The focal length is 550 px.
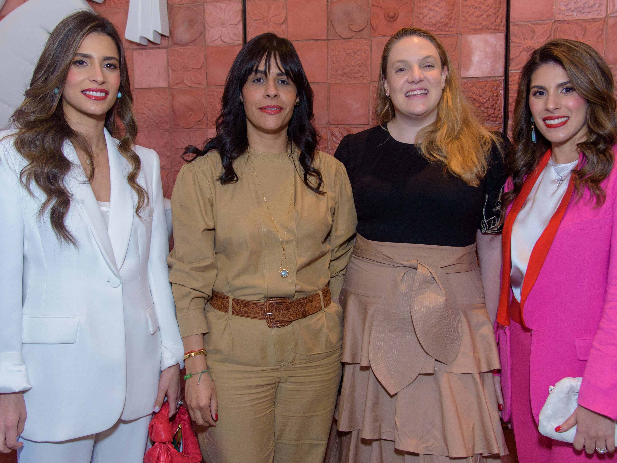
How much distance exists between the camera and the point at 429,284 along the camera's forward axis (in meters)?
1.75

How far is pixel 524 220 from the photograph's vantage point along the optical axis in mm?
1690

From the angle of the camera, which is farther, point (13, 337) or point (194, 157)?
point (194, 157)

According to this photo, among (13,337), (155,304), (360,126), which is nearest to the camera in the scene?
(13,337)

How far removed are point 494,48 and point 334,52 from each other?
63 centimetres

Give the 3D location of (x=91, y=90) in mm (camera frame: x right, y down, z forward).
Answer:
(-626, -408, 1589)

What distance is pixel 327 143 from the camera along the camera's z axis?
7.64 feet

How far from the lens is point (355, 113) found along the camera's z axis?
2277 millimetres

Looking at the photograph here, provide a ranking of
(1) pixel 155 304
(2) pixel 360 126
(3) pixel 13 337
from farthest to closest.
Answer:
(2) pixel 360 126, (1) pixel 155 304, (3) pixel 13 337

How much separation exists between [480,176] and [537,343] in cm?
56

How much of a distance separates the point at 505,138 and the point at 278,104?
0.82 metres

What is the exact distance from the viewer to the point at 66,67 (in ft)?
5.11

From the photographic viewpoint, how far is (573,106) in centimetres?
159

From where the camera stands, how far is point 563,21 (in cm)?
202

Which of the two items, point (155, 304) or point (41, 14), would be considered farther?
point (41, 14)

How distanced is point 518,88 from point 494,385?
969 mm

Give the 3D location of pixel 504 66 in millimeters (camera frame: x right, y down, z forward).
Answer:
(760, -641, 2132)

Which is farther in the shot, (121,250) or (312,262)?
(312,262)

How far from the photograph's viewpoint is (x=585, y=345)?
1526 mm

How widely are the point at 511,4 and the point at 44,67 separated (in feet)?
5.32

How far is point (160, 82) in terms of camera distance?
241cm

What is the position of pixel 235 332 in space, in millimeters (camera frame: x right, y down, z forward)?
(-227, 311, 1718)

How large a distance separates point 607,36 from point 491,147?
2.11 ft
